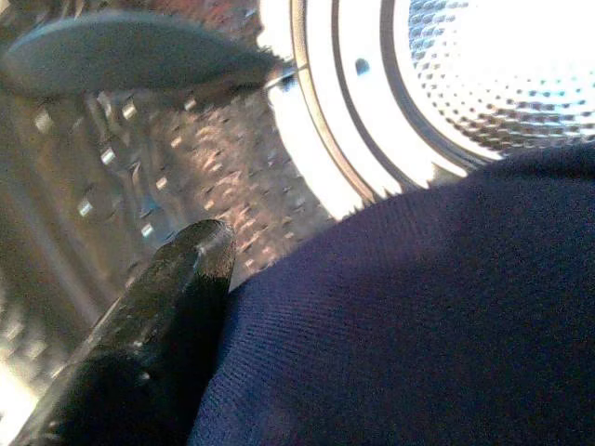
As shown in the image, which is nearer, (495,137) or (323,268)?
(323,268)

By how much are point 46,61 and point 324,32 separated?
34.3 cm

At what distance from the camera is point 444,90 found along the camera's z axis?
0.44m

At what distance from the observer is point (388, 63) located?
0.47m

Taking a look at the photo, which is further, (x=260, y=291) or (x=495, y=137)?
(x=495, y=137)

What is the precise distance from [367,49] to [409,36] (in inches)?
2.03

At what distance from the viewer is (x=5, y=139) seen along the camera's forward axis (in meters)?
0.21

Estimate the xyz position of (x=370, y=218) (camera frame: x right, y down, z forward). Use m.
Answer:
(0.015, 0.000, 0.077)

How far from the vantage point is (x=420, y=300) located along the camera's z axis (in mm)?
63

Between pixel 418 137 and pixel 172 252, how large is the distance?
436 millimetres

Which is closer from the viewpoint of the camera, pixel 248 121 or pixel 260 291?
pixel 260 291

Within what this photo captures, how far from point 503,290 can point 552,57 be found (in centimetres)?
45.7

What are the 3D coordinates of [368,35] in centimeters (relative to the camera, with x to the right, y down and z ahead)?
(8.9, -23.0, 46.8)

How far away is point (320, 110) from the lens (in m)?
0.47

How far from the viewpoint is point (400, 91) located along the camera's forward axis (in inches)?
18.31

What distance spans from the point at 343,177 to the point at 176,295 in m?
0.41

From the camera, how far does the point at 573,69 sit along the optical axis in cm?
39.5

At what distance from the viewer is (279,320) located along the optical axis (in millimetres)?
67

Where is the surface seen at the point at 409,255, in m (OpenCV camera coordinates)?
(0.020, 0.006, 0.067)

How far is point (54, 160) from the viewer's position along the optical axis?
0.24m

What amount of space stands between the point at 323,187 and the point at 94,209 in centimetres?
27.2
